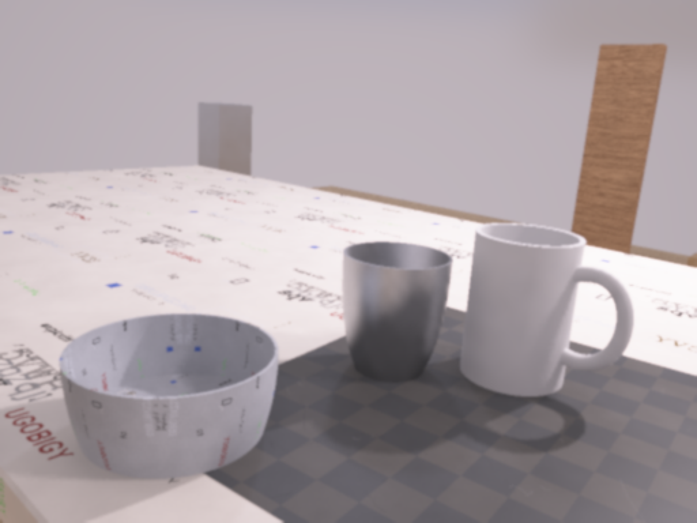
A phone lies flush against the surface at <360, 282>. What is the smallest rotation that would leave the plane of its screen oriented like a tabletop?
around 89 deg
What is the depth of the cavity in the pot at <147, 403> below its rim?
around 3.6 cm
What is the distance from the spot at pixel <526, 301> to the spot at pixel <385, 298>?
around 8.3 cm
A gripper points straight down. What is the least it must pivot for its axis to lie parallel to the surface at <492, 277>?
around 0 deg
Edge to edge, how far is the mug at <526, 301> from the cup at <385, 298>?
around 1.4 cm
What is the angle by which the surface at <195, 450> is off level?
around 79 deg
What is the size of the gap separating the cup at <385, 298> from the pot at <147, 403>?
around 6.1 cm
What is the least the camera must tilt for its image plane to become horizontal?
around 75 deg
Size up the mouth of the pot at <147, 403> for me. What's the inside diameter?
around 10.2 cm
